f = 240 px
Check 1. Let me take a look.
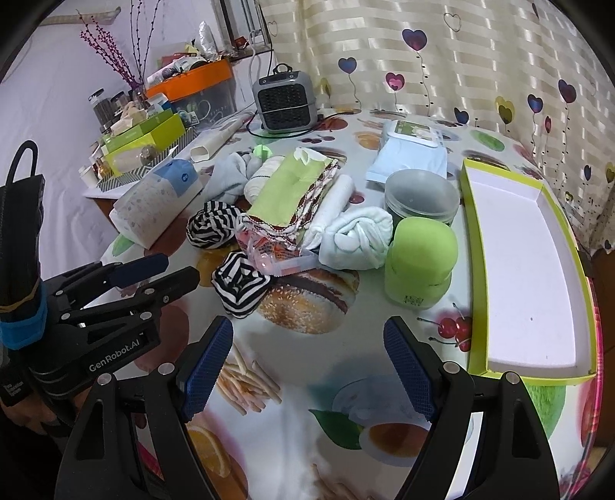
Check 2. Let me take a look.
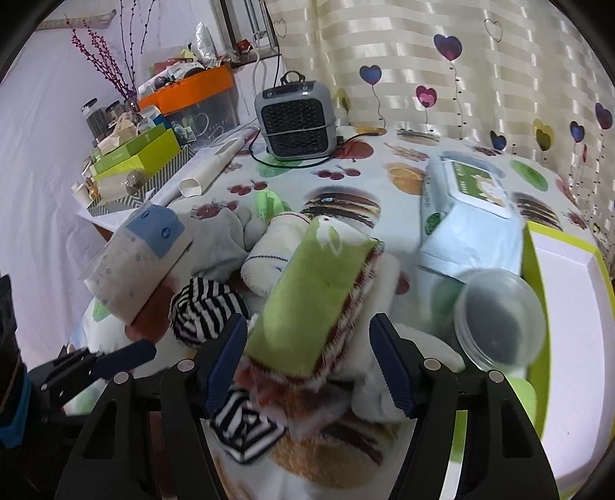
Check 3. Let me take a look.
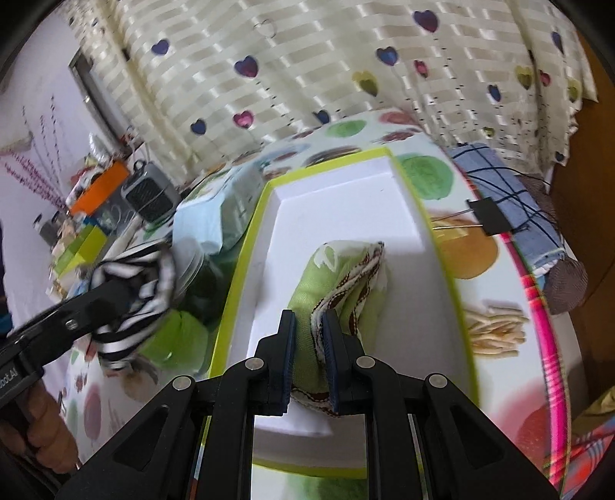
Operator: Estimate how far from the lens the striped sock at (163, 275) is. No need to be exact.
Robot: 11 centimetres
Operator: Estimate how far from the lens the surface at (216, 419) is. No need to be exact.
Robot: 5 centimetres
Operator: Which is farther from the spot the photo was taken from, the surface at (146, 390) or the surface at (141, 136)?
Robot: the surface at (141, 136)
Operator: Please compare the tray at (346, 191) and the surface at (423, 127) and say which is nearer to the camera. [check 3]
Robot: the tray at (346, 191)
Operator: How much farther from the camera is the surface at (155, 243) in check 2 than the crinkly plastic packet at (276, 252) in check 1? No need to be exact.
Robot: 3 centimetres
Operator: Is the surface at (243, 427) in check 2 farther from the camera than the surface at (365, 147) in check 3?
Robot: nope
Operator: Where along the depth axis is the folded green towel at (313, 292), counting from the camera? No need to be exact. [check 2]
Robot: 14 centimetres
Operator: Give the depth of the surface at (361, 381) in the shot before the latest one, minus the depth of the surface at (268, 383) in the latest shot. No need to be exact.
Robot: 5 centimetres
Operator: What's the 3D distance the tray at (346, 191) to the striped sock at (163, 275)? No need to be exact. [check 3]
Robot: 21 centimetres
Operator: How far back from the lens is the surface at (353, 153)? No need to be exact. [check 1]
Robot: 35 centimetres
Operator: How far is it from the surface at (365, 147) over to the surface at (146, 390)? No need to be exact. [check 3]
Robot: 43 centimetres
